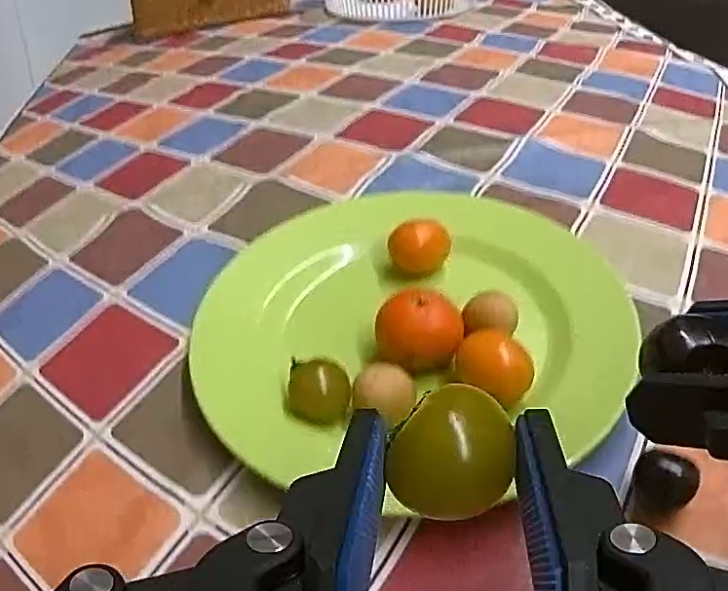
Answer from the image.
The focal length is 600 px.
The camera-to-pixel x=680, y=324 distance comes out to 5.3 in.
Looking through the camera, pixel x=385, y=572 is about 8.3 in away.
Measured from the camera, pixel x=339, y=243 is 13.8 in away.
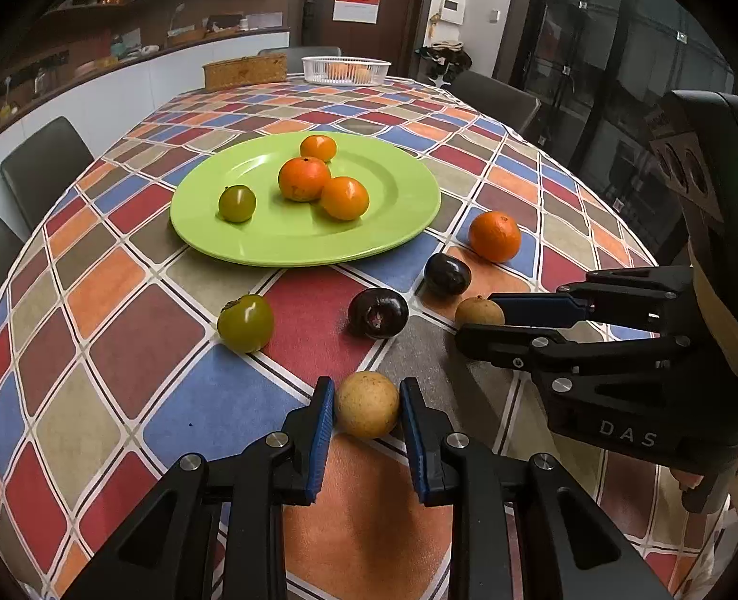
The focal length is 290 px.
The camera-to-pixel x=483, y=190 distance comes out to 11.2 in.
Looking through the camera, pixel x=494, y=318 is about 5.5 in away.
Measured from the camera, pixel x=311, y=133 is 11.2 in away.
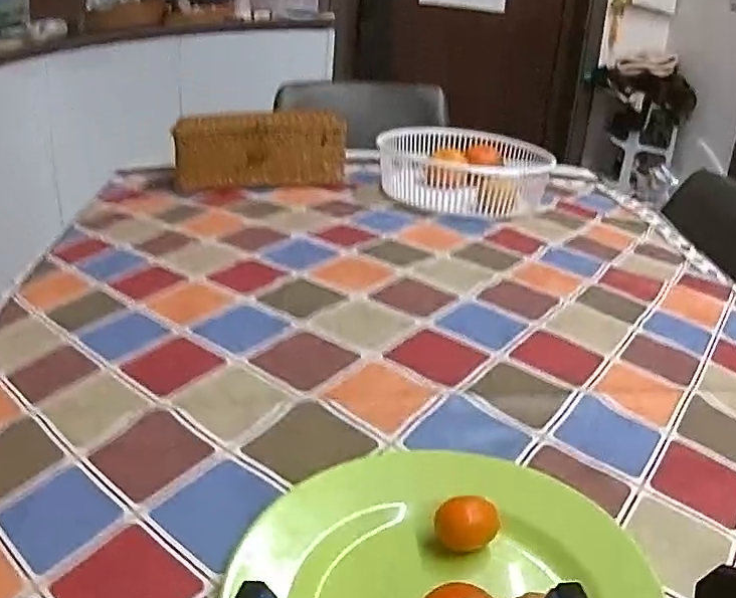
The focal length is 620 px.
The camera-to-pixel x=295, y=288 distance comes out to 23.7 in.
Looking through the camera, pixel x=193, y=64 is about 69.8 in away.
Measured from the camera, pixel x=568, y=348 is 20.6 in away.
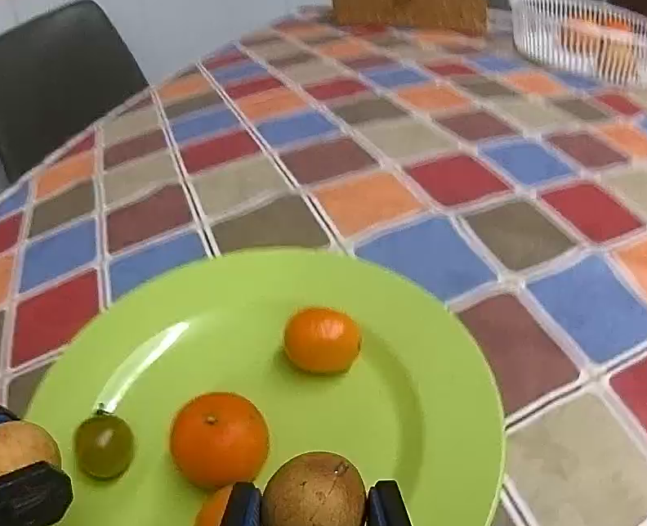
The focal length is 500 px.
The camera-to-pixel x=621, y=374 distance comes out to 8.8 in.
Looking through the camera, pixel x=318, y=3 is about 70.7 in away.
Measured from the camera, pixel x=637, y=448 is 7.5 in away.
